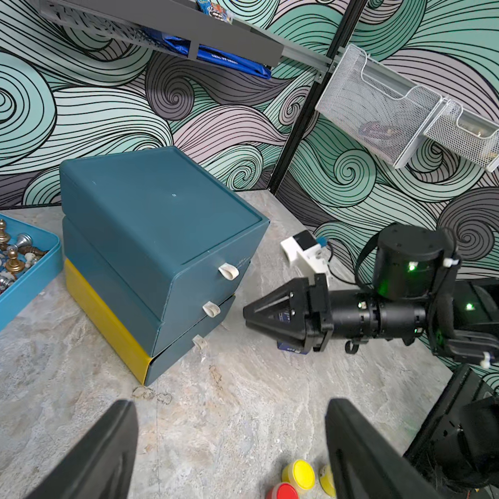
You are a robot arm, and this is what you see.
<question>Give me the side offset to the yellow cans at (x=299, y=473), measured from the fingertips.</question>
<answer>That's 3.4 inches right.</answer>
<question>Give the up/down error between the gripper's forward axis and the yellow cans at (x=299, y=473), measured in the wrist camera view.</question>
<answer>About 12.2 inches down.</answer>
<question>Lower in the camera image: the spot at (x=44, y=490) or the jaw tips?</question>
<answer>In the camera image, the spot at (x=44, y=490) appears lower than the jaw tips.</answer>
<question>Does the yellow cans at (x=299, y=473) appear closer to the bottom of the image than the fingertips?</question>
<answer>Yes.</answer>
